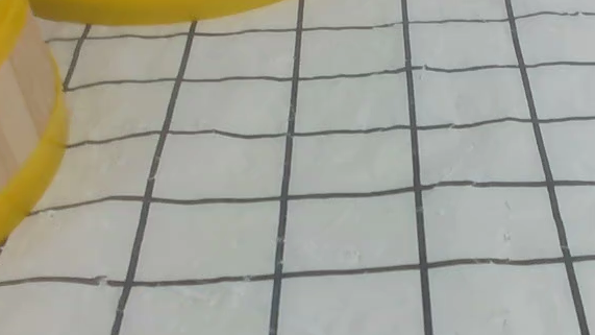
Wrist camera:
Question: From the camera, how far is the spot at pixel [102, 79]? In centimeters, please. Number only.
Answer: 41.9

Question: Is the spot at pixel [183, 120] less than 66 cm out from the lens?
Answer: yep

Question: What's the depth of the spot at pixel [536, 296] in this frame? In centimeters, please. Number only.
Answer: 28.6

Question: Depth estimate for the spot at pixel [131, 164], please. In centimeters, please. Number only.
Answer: 36.9

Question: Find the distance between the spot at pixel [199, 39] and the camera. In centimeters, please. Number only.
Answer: 43.5

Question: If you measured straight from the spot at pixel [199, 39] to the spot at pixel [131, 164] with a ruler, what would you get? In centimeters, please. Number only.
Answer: 8.8

